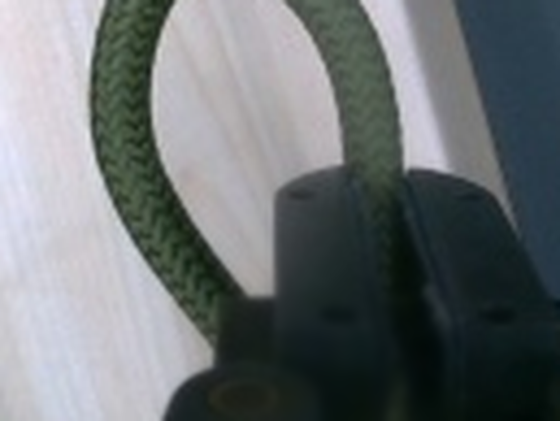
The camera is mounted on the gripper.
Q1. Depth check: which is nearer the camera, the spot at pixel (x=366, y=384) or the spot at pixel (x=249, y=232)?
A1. spot at pixel (x=366, y=384)

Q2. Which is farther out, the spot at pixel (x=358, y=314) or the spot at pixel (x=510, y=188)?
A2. spot at pixel (x=510, y=188)

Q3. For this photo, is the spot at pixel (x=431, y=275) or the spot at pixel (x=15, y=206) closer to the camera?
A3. spot at pixel (x=431, y=275)

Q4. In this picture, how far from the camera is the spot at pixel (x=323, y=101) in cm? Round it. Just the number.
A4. 19

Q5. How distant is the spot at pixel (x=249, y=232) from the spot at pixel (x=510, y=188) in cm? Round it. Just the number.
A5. 5

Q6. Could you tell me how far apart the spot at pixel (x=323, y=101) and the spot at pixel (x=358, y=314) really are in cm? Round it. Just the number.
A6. 12

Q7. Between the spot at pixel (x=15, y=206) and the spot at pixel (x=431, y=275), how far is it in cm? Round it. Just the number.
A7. 14

